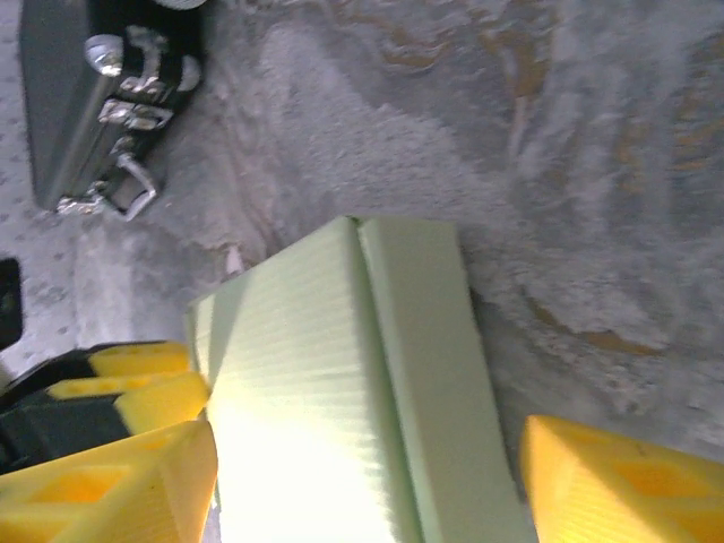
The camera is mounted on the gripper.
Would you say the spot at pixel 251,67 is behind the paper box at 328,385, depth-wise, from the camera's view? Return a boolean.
true

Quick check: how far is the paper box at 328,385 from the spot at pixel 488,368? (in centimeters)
5.4 cm

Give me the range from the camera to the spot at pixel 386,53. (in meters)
0.170 m

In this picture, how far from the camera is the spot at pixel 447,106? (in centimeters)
15.1 cm

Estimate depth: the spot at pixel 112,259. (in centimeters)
48.7 cm

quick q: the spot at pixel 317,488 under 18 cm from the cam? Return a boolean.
true

